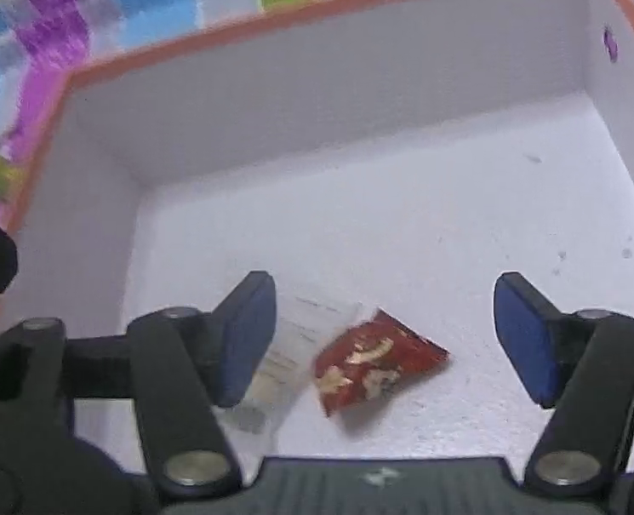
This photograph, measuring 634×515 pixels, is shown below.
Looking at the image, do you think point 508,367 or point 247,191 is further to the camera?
point 247,191

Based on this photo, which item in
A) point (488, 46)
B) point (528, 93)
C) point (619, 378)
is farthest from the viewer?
point (528, 93)

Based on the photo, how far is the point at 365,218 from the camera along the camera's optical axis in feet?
1.272

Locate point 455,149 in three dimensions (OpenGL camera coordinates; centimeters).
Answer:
(8.9, 6.9, -39.7)

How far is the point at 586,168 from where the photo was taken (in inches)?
14.03

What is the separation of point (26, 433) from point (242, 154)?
375 millimetres

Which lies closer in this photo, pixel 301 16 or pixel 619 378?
pixel 619 378

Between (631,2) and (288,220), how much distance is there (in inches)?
9.52

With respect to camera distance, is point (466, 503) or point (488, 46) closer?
point (466, 503)

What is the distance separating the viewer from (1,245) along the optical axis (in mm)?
235

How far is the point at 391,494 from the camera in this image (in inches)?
2.49

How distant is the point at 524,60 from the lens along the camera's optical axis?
1.208 ft

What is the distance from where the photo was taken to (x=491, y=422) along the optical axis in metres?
0.296

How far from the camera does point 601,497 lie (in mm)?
62

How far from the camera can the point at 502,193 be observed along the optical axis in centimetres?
36.8

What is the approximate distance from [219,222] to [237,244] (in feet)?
0.086

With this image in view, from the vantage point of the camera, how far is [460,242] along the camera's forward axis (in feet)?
1.178

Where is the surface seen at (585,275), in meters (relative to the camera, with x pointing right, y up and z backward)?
(0.144, -0.013, -0.322)

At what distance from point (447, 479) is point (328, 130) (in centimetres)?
36.8

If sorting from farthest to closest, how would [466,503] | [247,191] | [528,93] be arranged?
[247,191] > [528,93] > [466,503]

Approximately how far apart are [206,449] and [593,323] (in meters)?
0.068

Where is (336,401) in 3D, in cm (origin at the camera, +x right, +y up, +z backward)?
(0.8, -7.0, -30.1)

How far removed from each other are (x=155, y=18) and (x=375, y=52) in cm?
30.3
